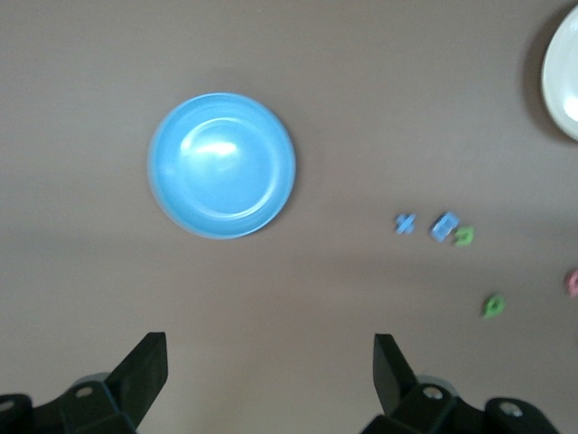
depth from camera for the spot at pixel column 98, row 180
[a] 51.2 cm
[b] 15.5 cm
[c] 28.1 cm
a
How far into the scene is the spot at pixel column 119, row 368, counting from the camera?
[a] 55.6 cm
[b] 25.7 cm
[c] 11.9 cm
c
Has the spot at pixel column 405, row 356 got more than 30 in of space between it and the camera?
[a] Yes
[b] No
b
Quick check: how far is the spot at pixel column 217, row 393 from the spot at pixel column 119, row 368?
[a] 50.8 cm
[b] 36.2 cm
a
